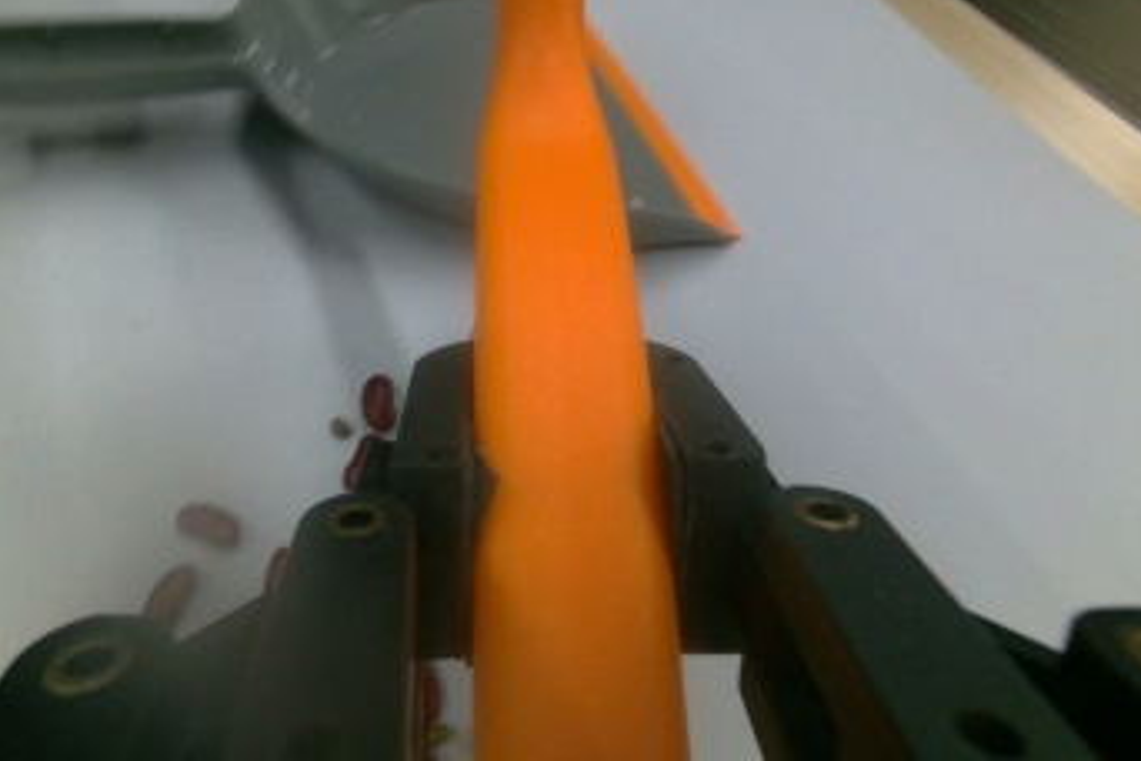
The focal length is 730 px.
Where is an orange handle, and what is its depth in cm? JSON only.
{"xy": [578, 699], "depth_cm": 7.0}
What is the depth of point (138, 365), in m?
0.19
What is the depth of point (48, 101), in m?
0.21
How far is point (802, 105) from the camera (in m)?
0.30
